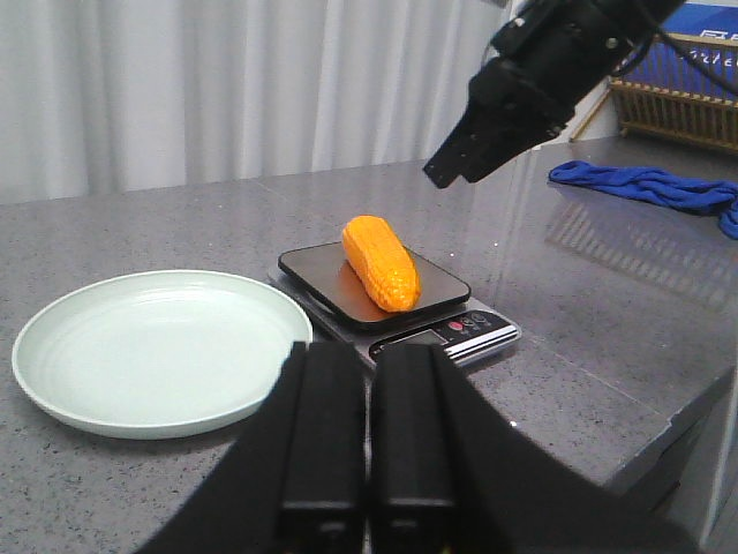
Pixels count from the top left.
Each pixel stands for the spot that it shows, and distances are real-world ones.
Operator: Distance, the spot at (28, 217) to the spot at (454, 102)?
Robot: 70.0 centimeters
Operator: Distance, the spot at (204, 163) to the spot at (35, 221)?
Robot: 24.3 centimeters
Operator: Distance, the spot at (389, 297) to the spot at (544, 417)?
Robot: 14.0 centimeters
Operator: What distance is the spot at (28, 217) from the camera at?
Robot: 63.2 centimeters
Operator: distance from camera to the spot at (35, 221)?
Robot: 62.4 centimeters
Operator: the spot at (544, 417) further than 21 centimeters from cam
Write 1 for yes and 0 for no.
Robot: 1
